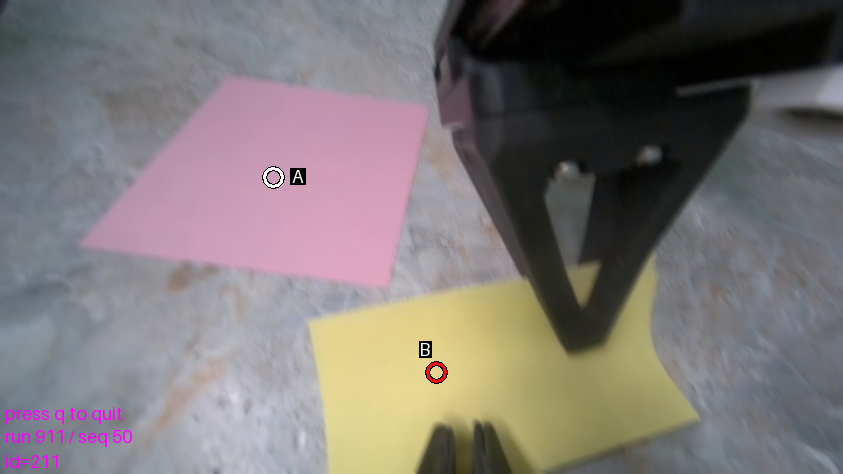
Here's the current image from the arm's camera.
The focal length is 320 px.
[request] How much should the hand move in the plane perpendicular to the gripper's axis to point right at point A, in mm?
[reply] left: 90 / up: 57
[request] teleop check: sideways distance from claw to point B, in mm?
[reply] left: 8
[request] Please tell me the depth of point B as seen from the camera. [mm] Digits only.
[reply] 107
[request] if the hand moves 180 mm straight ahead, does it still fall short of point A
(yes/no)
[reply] no
